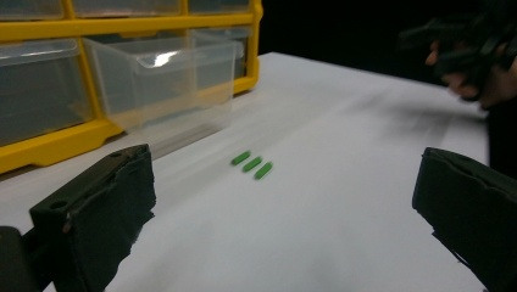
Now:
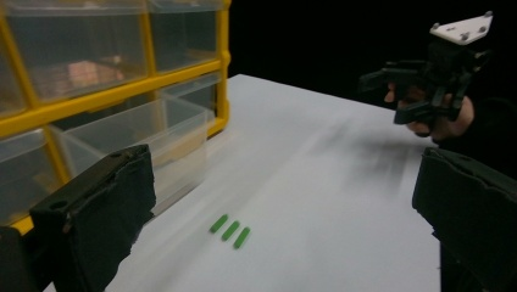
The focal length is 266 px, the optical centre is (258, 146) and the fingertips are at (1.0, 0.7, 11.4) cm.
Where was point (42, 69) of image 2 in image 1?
out of view
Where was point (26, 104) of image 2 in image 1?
[64, 11]
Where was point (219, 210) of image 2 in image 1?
[242, 148]
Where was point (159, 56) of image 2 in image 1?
out of view
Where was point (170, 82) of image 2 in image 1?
[201, 24]
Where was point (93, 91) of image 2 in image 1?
[126, 16]
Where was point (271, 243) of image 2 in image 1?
[294, 178]
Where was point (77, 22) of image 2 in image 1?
out of view
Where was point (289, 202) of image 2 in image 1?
[316, 148]
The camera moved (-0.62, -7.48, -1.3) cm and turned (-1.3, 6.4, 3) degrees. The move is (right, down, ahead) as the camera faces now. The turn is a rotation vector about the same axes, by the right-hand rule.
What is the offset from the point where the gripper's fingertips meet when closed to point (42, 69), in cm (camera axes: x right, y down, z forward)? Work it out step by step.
Same point in image 1: out of view, so can't triangulate
Estimated depth: about 21.7 cm
Right of the camera: about -17.9 cm
Down from the camera: about -6.3 cm
Offset = (right, down, depth) - fingertips = (-17.9, -6.3, 21.7) - (1.0, 0.7, 11.4) = (-18.9, -7.0, 10.3) cm
Would the fingertips close on that exact spot? no
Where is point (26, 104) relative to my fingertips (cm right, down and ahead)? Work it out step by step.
Same point in image 1: (64, 11)
Lens distortion: small
Corrected for the turn = (64, 11) rotated by (1.3, -6.4, -3) degrees = (3, 2)
Shift in y = 2 - 104 = -102 px
Pixels from centre = 2 - 146 = -144 px
Depth = (focal length * move down - pixels from centre * move ahead) / shift = (266 * (-7.48) - (-144) * (-1.3)) / (-102) = (-1989.68 - 187.2) / (-102) = -2176.88 / (-102) = 21.3 cm
Right of the camera: about -18.8 cm
Down from the camera: about -3.5 cm
Offset = (right, down, depth) - fingertips = (-18.8, -3.5, 21.3) - (1.0, 0.7, 11.4) = (-19.8, -4.2, 9.9) cm
Would the fingertips close on that exact spot? no
